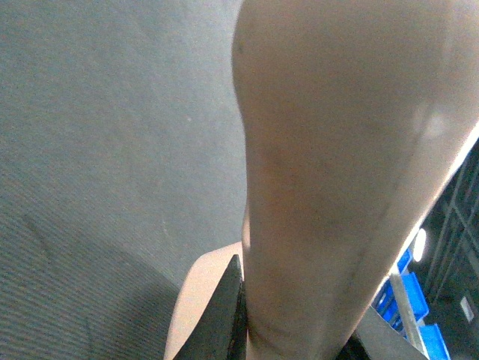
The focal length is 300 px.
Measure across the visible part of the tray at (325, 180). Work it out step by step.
Actual span ≈ 3.4 cm
Edges: (247, 180), (447, 180)
Apparent span = 447 − 247 = 200 px
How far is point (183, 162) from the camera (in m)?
0.300
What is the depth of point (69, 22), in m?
0.213
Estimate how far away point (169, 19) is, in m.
0.362
